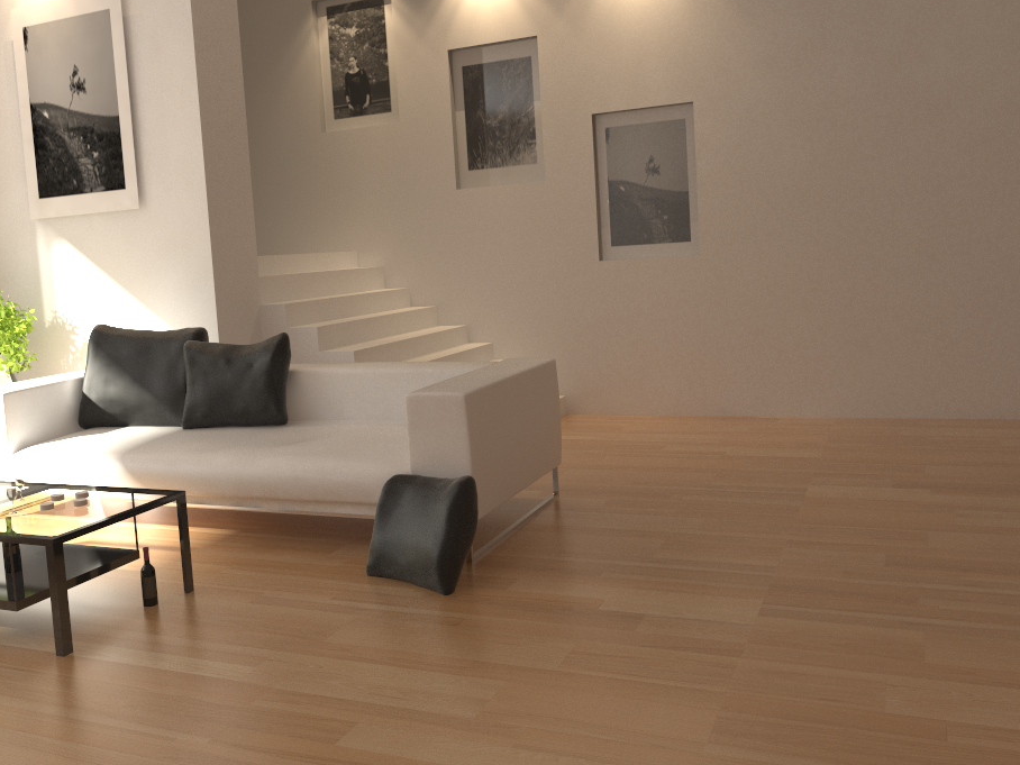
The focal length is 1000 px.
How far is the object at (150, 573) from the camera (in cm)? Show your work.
Edges: (145, 546), (150, 606)
Physical size ≈ 24.4 cm
Apparent size = sqrt((150 - 145)^2 + (606 - 546)^2) = 60 px
Depth = focal length * physical size / apparent size = 1000 * 24.4 / 60 = 406.7 cm
